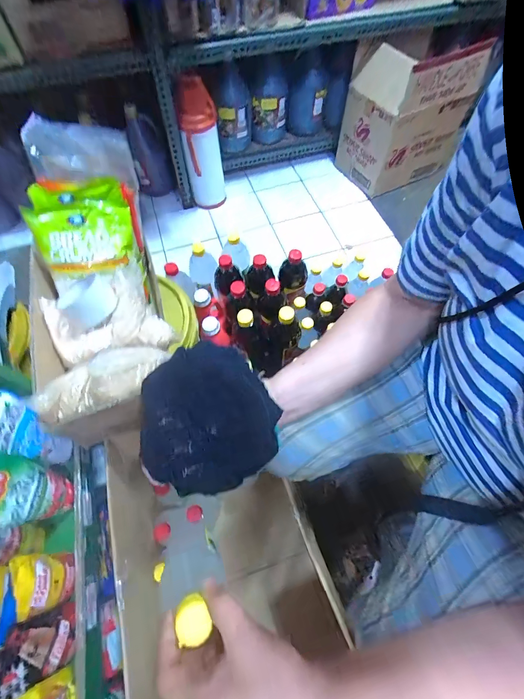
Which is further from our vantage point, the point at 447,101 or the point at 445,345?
the point at 447,101

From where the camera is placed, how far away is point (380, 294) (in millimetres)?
381

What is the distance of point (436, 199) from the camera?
0.945 ft

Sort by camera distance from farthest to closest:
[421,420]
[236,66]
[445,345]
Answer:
[236,66], [421,420], [445,345]

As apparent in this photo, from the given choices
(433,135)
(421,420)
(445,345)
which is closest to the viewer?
(445,345)

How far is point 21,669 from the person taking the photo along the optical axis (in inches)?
13.05

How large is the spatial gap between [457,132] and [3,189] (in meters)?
1.671

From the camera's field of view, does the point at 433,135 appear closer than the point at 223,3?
No

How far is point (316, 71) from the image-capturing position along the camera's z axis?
107.8 centimetres

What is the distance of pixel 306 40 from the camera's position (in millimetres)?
883

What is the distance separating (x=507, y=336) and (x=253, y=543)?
0.681 metres

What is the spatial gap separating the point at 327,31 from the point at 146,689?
1478 millimetres

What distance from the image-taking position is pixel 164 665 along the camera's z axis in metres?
0.230

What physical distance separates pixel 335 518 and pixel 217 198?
1.243 metres

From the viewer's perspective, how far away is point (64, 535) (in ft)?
1.679

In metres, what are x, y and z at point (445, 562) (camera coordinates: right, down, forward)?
(0.210, 0.245, 0.359)

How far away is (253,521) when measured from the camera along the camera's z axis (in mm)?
736

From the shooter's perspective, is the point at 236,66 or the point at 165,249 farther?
the point at 165,249

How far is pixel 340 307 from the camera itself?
837 millimetres

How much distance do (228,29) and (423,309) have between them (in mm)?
926

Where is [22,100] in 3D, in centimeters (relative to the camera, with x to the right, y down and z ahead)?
(-64.9, -67.3, 84.4)

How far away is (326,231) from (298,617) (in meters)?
1.198

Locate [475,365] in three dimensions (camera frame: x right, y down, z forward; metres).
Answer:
(0.193, 0.014, 0.281)
